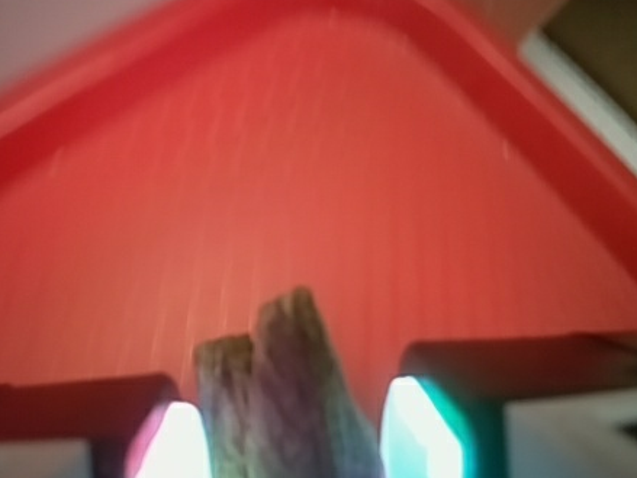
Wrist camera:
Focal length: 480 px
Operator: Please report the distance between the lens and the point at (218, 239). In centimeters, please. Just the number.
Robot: 13.8
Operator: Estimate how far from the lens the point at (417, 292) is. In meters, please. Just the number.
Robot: 0.147
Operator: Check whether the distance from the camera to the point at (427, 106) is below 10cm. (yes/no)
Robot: No
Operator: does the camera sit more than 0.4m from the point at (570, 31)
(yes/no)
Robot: No
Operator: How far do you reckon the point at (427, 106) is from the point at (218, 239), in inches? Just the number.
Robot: 3.4
